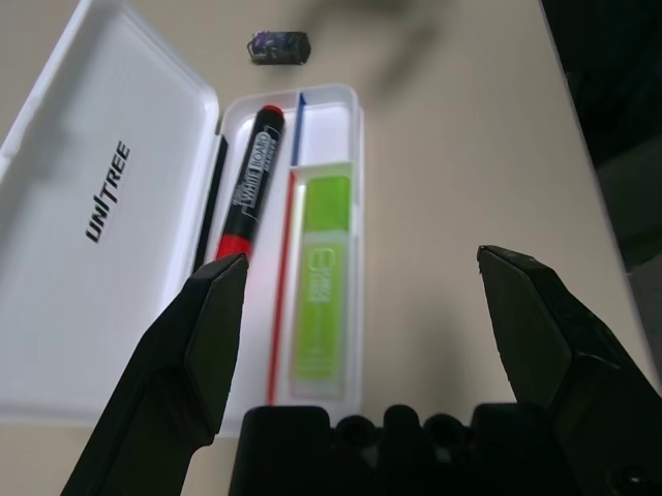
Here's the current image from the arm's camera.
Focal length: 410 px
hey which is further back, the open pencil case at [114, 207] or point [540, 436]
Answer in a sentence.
I'd go with the open pencil case at [114, 207].
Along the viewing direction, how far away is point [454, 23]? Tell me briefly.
Estimated at 276 mm.
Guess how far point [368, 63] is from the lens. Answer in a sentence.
It's about 273 mm away.
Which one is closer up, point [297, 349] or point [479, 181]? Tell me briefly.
Going with point [297, 349].
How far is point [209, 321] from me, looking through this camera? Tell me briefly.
92 mm or so.
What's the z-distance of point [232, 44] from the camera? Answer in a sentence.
Its depth is about 309 mm.
